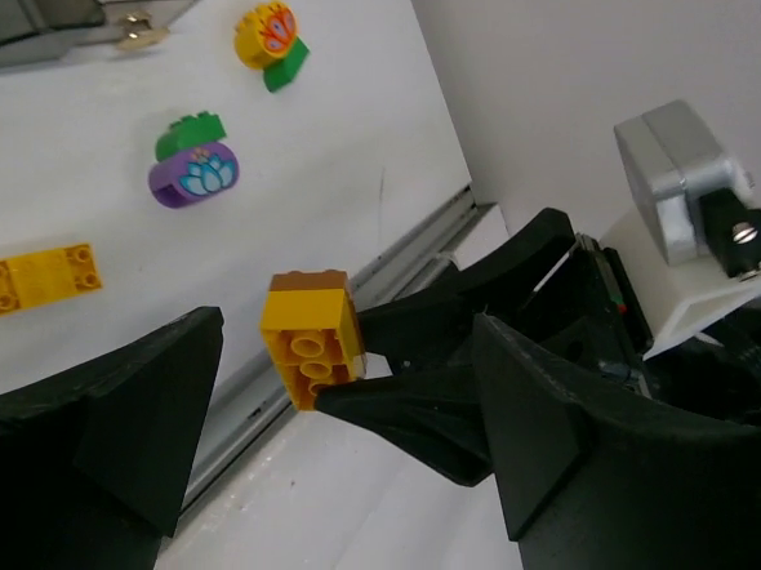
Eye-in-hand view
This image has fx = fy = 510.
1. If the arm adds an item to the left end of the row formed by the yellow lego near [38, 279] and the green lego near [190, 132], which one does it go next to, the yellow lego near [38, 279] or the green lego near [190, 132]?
the yellow lego
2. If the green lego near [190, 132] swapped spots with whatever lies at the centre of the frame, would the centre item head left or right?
left
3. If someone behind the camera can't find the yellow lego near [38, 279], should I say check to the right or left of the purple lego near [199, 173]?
left
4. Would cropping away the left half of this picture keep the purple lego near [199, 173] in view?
no
